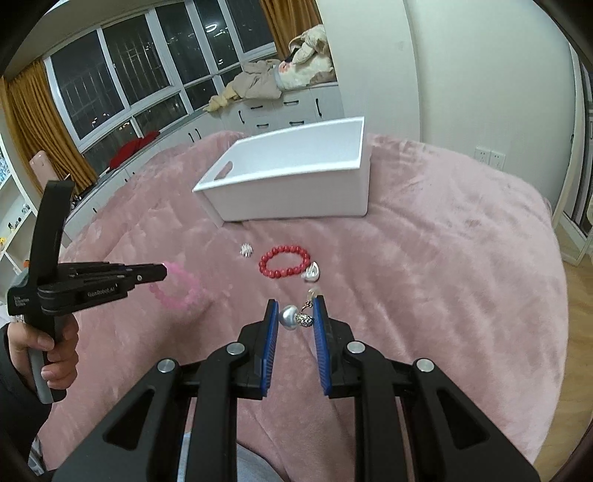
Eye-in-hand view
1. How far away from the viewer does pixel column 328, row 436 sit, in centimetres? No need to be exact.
Approx. 16 centimetres
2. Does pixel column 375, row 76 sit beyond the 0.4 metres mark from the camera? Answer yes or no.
Yes
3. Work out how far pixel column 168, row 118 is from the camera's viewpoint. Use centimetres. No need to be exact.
Approx. 197 centimetres
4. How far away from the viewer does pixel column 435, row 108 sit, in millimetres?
Approx. 765 millimetres
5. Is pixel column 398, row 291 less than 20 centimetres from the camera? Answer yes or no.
No
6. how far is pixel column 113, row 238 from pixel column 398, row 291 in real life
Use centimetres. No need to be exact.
Approx. 70 centimetres
